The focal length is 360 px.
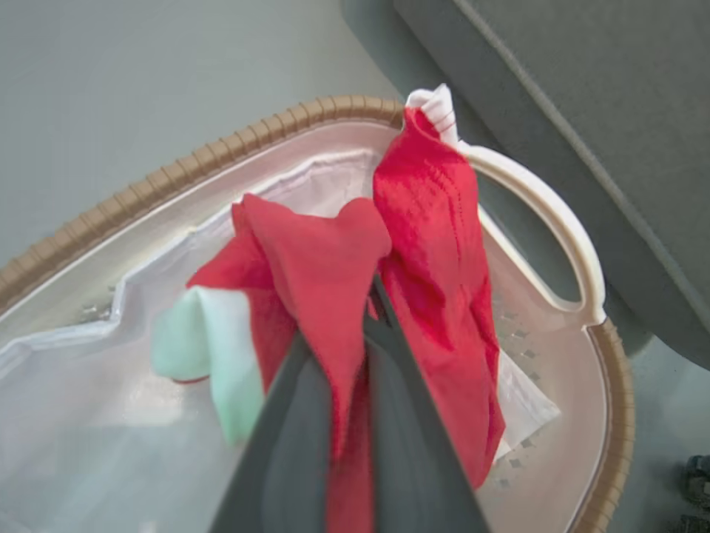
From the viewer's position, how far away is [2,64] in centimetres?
25.4

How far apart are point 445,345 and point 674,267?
215 mm

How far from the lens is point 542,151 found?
0.963 feet

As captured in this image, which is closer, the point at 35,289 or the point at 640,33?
the point at 35,289

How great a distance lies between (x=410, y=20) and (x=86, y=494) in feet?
1.37

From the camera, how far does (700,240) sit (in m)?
0.24

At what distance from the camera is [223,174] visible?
15.6cm

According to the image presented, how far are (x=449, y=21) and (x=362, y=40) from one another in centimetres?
11.3

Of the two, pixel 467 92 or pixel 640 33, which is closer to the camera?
pixel 640 33

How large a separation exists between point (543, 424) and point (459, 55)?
284mm

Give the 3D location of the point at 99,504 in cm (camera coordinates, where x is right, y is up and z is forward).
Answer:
(-13.1, -12.3, 17.6)

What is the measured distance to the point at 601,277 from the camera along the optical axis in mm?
177

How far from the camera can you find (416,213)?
169mm

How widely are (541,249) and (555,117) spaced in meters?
0.14

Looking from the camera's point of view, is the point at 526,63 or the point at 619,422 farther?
the point at 526,63

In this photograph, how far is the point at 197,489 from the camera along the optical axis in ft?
0.64

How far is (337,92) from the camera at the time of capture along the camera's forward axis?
34.2 cm

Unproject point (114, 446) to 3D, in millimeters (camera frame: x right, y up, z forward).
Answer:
(-126, -94, 182)

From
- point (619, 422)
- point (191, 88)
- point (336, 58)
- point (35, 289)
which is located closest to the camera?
point (35, 289)

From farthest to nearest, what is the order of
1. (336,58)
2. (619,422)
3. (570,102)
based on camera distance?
(336,58)
(570,102)
(619,422)

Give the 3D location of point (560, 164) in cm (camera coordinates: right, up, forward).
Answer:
(16.3, 8.1, 28.6)

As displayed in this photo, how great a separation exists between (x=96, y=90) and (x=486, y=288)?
0.33m

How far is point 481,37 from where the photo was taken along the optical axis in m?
0.27
